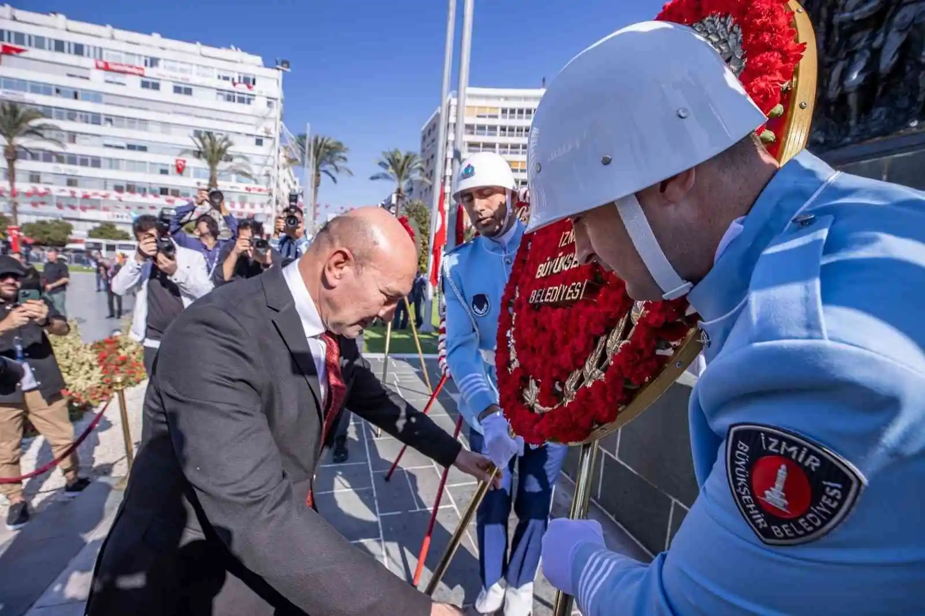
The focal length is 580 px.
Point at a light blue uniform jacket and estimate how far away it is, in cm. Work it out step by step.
Position in the image: (476, 317)
Edge pixels: (468, 423), (483, 236)
Size in the image = √((483 − 468)² + (423 − 236)²) = 188 px
Physical size ≈ 59.2 cm
Distance from the camera = focal length × physical size / size in the image = 580 × 59.2 / 188 = 182.6 cm
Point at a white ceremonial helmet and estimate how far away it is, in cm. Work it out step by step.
Position in the image: (632, 129)
Edge pixels: (535, 229), (710, 44)
Size in the image = √((710 − 535)² + (229 − 44)²) = 255 px
Physical size ≈ 32.0 cm
Distance from the camera = focal length × physical size / size in the image = 580 × 32.0 / 255 = 72.8 cm
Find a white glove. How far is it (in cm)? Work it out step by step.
Position in the image: (566, 548)
Edge pixels: (550, 583), (581, 520)
Size in the image = √((581 − 550)² + (583 − 520)²) = 70 px
Physical size ≈ 10.6 cm
Distance from the camera = focal length × physical size / size in the image = 580 × 10.6 / 70 = 87.8 cm
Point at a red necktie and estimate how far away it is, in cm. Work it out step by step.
Position in the image: (333, 391)
Edge pixels: (311, 506), (335, 338)
Size in the image = √((335 − 311)² + (506 − 338)²) = 170 px
Physical size ≈ 36.3 cm
Distance from the camera = focal length × physical size / size in the image = 580 × 36.3 / 170 = 123.8 cm
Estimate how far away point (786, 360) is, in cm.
50.2
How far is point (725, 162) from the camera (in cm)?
69.9
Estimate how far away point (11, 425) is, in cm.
229.0
